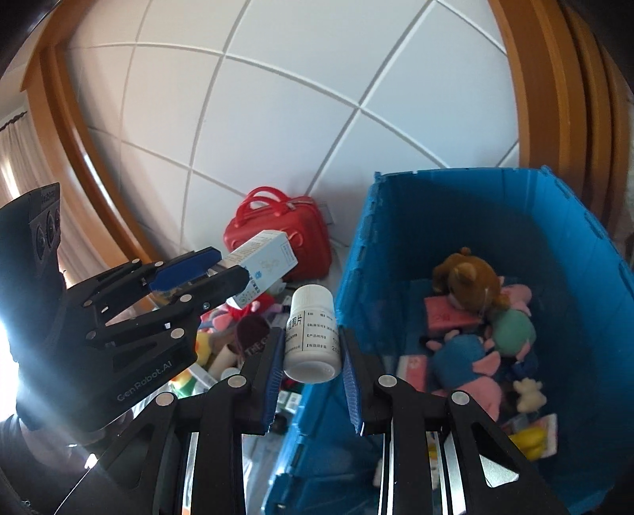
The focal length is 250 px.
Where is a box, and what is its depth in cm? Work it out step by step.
Location: (267, 256)
Opposite edges: (240, 246), (270, 286)
Size in the image = √((270 - 240)² + (286 - 246)²) = 50 px
Real size ≈ 3.8 cm
Depth = focal length × real size / size in the image = 250 × 3.8 / 50 = 19.0 cm
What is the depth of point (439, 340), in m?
0.451
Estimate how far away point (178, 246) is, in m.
1.038
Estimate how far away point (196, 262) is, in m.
0.167
